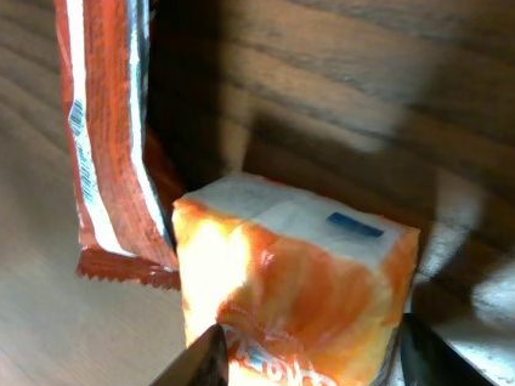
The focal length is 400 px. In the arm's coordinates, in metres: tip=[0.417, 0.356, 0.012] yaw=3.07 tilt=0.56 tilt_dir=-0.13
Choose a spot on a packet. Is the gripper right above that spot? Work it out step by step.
Packet: at (296, 264)
Where the gripper would land: (301, 352)
Error right in the image ~ 0.003 m
Error up in the image ~ 0.029 m
Image right, in the arm's axes = (cos(yaw), sin(yaw)) = (cos(3.07), sin(3.07)) = (-0.997, 0.072)
Image up, in the arm's axes = (-sin(yaw), cos(yaw)) = (-0.072, -0.997)
Move = error right * image right + error up * image up = 0.003 * (-0.997, 0.072) + 0.029 * (-0.072, -0.997) = (-0.005, -0.029) m
New position = tip + move = (0.417, 0.356) + (-0.005, -0.029) = (0.412, 0.327) m
Length of the move = sqrt((-0.005)**2 + (-0.029)**2) = 0.029 m
Lined up (within 0.02 m)? 0.029 >= 0.02, so no
